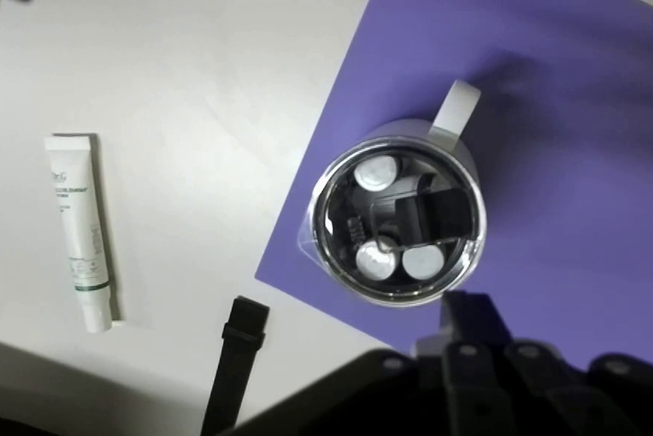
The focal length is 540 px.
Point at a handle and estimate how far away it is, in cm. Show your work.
Position in the image: (455, 112)
Edge pixels: (438, 145), (469, 84)
Size in pixels = √((469 - 438)² + (145 - 84)²) = 68 px
Real size ≈ 3.3 cm
Distance = focal length · real size / size in pixels = 540 · 3.3 / 68 = 26.2 cm
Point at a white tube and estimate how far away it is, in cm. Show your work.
Position in the image: (68, 147)
Edge pixels: (66, 136), (99, 332)
Size in pixels = √((99 - 66)² + (332 - 136)²) = 199 px
Real size ≈ 14.4 cm
Distance = focal length · real size / size in pixels = 540 · 14.4 / 199 = 39.1 cm
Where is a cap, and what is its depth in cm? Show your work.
Position in the image: (94, 299)
Edge pixels: (92, 290), (99, 332)
Size in pixels = √((99 - 92)² + (332 - 290)²) = 43 px
Real size ≈ 3.3 cm
Distance = focal length · real size / size in pixels = 540 · 3.3 / 43 = 41.4 cm
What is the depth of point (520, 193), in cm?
34.6
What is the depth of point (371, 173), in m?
0.26
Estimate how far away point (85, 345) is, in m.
0.44
